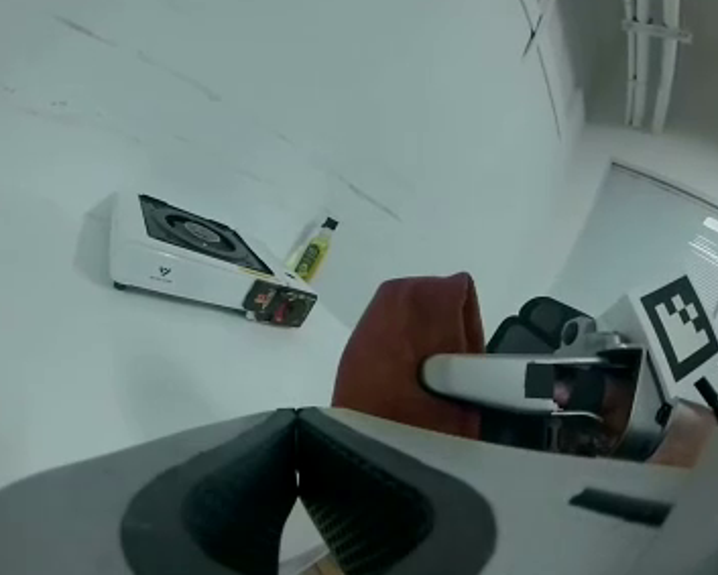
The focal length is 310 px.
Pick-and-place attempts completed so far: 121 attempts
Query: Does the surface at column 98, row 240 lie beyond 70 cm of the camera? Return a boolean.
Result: false
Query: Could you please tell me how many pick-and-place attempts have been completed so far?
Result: So far, 121 attempts have been completed.
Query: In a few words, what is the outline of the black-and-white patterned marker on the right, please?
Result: Square, seen at an angle
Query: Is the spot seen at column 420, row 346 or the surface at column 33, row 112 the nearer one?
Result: the spot seen at column 420, row 346
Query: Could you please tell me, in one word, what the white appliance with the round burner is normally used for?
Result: Cooking
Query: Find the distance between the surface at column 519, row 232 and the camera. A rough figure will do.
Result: 193 cm
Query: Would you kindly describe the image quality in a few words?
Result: Slightly blurry, with a cool tint
